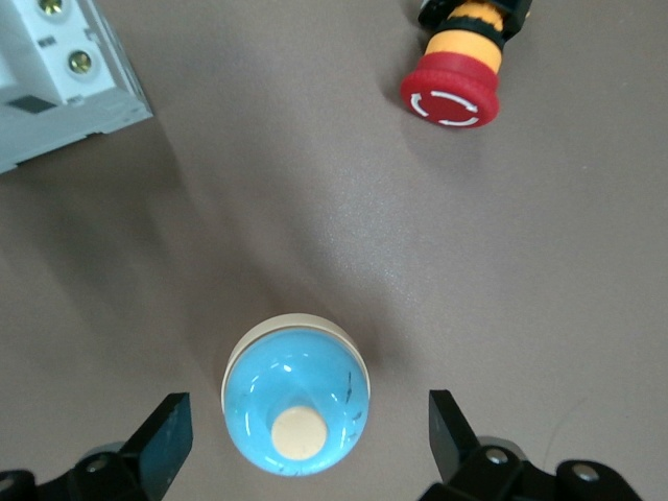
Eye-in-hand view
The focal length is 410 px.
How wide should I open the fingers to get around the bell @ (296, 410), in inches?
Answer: It measures about 2.3 inches.
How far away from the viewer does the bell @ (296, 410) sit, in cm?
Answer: Maybe 14.3 centimetres.
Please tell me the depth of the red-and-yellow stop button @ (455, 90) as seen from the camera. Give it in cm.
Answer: About 14.2 centimetres from the camera.
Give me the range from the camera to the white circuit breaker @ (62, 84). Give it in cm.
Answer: 11.8 centimetres or so.
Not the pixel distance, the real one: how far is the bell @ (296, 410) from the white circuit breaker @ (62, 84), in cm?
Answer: 12.8 centimetres or so.
